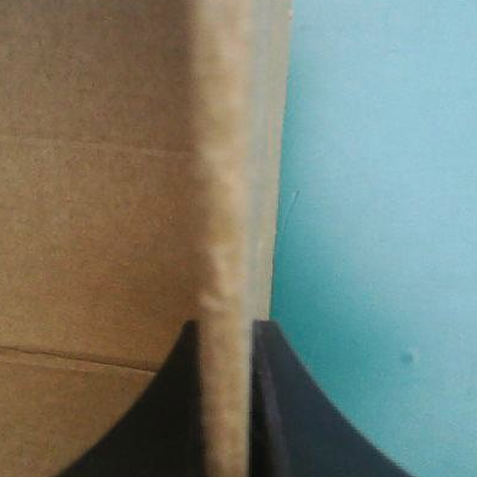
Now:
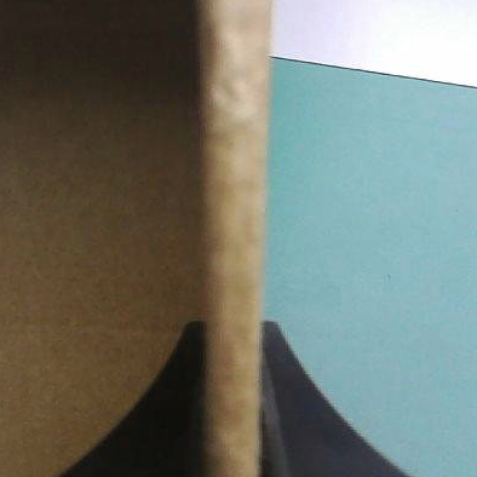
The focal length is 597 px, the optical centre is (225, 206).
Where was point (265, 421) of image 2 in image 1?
on the gripper
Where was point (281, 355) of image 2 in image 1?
on the gripper
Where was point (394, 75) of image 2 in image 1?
out of view
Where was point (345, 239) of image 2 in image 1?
out of view
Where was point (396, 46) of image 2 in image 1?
out of view
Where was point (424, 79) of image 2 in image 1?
out of view
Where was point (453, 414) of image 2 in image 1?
out of view
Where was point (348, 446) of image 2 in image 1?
on the gripper
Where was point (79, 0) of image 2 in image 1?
out of view
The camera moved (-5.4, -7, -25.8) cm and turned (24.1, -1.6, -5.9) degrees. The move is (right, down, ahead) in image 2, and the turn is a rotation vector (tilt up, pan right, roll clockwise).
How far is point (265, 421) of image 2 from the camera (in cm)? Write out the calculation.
Same point in image 1: it moves with the camera, so can't triangulate
Depth by eye: about 8.3 cm
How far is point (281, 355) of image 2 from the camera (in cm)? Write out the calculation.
Same point in image 1: it moves with the camera, so can't triangulate
Depth by eye: about 10.2 cm
